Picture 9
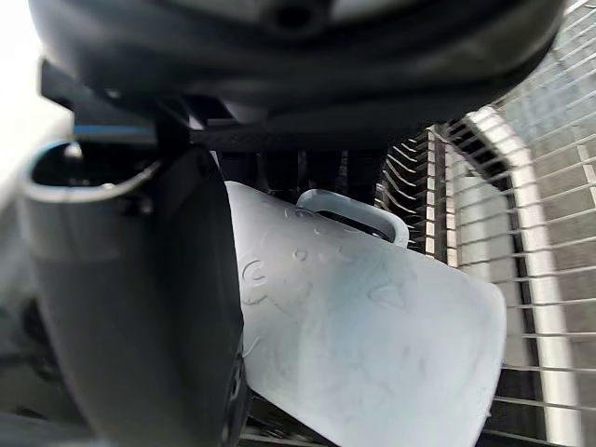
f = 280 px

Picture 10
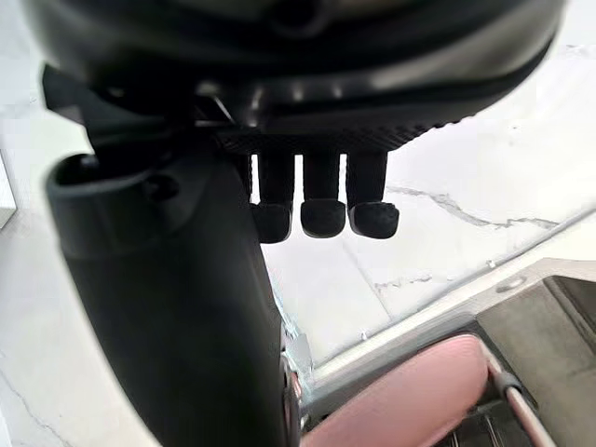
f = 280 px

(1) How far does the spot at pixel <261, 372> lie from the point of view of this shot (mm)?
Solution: About 65 mm
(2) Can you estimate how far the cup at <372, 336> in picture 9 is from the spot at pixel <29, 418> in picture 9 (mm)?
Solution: About 119 mm
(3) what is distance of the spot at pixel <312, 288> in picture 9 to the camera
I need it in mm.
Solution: About 84 mm
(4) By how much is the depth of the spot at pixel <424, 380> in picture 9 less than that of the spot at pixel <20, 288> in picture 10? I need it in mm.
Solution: 655 mm
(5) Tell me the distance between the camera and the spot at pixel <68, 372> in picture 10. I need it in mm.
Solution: About 677 mm
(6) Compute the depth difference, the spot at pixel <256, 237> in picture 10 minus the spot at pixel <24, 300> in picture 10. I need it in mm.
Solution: About -648 mm
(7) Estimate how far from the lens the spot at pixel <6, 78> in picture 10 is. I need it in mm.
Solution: About 751 mm
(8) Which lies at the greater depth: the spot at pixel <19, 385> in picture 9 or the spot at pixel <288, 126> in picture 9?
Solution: The spot at pixel <19, 385> in picture 9
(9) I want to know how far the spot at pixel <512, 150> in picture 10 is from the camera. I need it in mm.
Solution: About 377 mm
